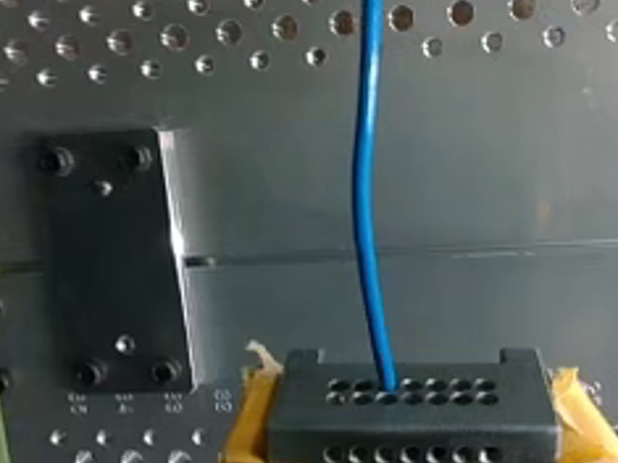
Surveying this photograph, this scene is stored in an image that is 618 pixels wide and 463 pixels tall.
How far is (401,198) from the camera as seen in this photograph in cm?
27.8

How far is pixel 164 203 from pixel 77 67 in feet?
0.186

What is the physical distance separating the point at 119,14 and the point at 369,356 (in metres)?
0.149

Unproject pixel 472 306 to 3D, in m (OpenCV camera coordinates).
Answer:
(0.058, 0.027, 0.278)

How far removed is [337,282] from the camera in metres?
0.289

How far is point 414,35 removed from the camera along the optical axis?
0.879 ft

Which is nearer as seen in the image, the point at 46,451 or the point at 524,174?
the point at 524,174

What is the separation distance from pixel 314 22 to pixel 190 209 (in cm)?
8.1

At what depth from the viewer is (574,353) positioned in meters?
0.272

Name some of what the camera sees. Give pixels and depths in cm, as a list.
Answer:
- black bolted plate (114, 264): 30.6 cm

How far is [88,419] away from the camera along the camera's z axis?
0.324 meters

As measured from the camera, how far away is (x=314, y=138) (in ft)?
0.927

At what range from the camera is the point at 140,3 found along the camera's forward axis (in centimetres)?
29.0

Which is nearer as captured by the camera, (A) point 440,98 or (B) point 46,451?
(A) point 440,98

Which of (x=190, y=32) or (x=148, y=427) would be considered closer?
(x=190, y=32)

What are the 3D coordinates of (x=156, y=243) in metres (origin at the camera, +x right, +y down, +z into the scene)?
(-0.056, 0.005, 0.300)

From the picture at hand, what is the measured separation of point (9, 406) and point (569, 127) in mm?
243

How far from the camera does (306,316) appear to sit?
294 millimetres
